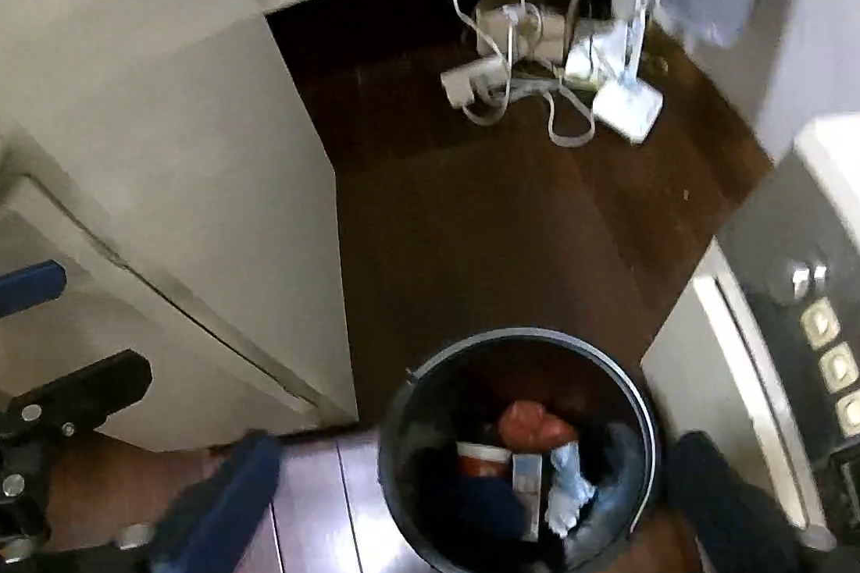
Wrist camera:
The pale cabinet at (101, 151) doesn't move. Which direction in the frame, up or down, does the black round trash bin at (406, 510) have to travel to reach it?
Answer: up
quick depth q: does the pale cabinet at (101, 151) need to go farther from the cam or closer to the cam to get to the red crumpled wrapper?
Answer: farther
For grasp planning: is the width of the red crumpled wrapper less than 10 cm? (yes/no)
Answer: yes
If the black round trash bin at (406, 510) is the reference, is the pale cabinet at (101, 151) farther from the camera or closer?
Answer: closer
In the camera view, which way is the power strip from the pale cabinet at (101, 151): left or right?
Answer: right
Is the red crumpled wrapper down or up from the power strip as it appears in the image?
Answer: down
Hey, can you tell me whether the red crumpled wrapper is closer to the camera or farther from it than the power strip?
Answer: closer
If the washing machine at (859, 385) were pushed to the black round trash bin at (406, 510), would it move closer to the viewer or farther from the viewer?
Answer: farther
